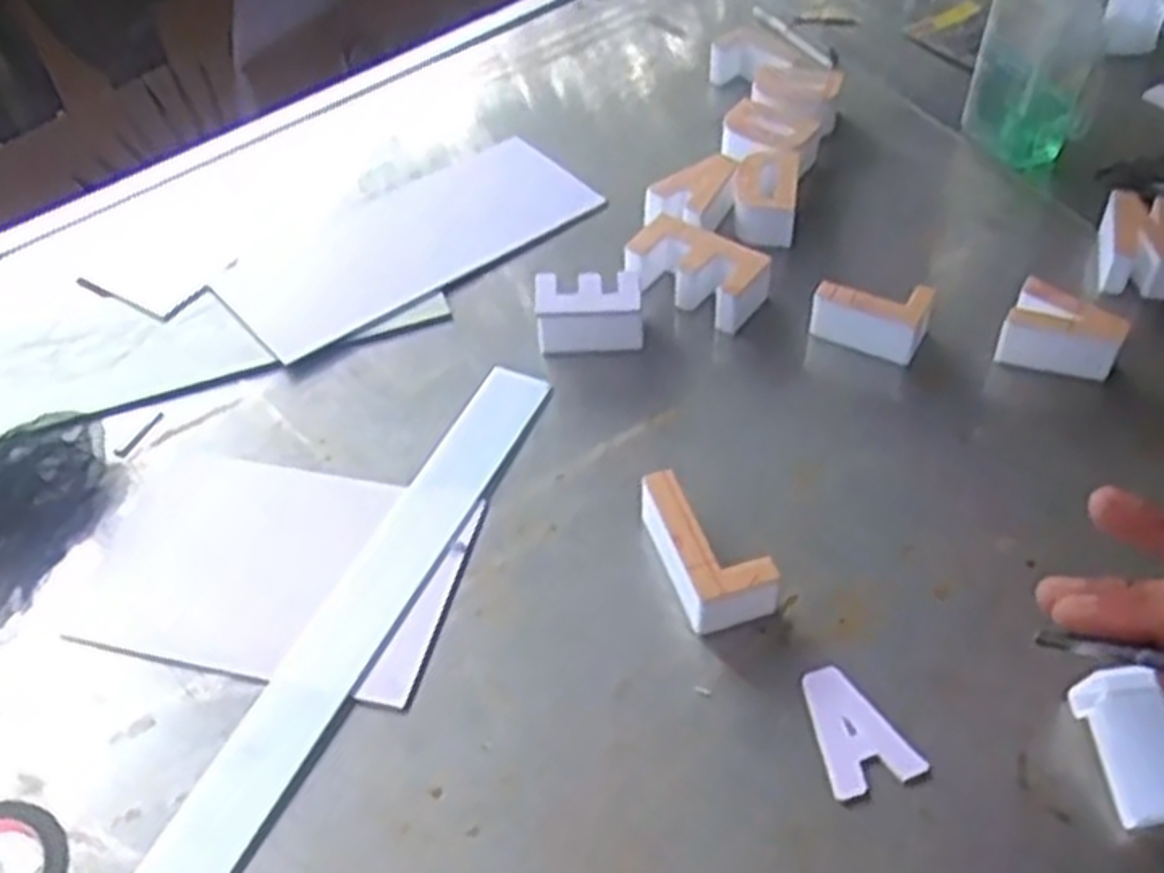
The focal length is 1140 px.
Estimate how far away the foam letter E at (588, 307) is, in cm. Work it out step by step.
Edges: (534, 312), (641, 312)
True size ≈ 8.5 cm
Size in the image = 641 − 534 = 107 px
Depth = focal length × true size / size in the image = 1140 × 8.5 / 107 = 90.6 cm
